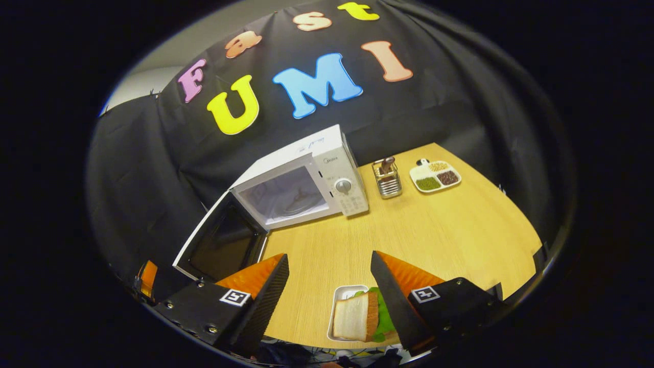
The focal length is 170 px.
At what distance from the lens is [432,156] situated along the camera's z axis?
60.4cm

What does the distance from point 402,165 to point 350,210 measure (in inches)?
13.60

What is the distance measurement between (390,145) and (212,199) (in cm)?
114.2

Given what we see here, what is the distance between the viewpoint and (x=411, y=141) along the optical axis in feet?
2.301

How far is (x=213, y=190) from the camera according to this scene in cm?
88.5

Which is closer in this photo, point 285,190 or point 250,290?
point 250,290

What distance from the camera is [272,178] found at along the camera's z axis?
444 mm

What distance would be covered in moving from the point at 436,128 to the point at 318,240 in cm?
79.6

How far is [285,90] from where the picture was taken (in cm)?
61.9

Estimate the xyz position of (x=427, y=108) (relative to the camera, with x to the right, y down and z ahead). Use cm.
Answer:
(48.1, -44.2, 60.4)

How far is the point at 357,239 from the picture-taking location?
40.3cm

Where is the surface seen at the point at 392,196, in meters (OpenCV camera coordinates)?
(0.203, 0.030, 0.491)

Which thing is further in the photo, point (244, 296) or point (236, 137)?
point (236, 137)

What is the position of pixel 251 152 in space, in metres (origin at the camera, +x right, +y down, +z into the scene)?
(-0.410, -0.213, 0.774)

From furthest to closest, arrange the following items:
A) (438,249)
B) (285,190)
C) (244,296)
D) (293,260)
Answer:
(285,190)
(293,260)
(438,249)
(244,296)

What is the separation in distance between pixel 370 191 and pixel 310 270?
35.9 centimetres

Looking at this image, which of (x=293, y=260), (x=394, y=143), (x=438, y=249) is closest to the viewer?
(x=438, y=249)

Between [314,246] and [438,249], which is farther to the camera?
[314,246]

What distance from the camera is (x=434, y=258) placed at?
263mm

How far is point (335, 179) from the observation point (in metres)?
0.423

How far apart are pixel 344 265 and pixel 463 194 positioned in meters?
0.407

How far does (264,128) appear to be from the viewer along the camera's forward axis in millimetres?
714

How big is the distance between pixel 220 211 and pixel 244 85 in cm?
70.8
